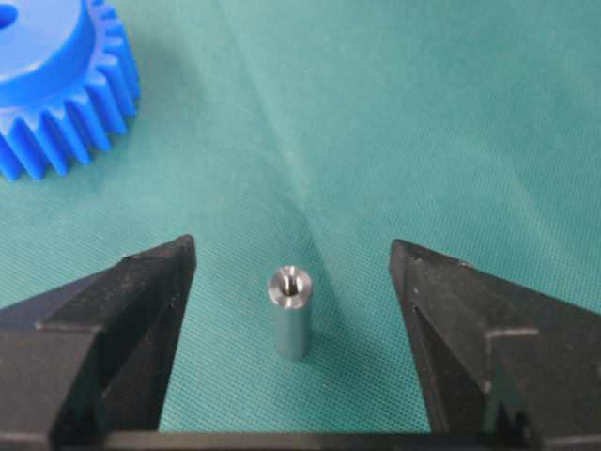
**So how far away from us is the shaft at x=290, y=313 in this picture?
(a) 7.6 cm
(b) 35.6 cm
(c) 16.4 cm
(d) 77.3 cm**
(c)

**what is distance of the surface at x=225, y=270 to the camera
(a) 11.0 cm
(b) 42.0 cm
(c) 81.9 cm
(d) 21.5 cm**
(d)

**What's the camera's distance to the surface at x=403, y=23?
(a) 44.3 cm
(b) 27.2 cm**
(b)

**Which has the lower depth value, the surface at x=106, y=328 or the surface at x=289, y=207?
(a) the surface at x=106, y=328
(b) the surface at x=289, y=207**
(a)

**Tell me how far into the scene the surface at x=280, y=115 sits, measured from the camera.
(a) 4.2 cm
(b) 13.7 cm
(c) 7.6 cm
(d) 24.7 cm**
(d)

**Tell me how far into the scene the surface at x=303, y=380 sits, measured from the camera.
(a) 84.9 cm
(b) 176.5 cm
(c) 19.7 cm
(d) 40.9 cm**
(c)

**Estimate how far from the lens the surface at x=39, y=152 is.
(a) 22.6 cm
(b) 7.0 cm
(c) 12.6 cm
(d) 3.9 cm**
(a)

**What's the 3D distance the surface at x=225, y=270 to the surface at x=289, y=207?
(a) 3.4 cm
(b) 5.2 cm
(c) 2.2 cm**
(a)

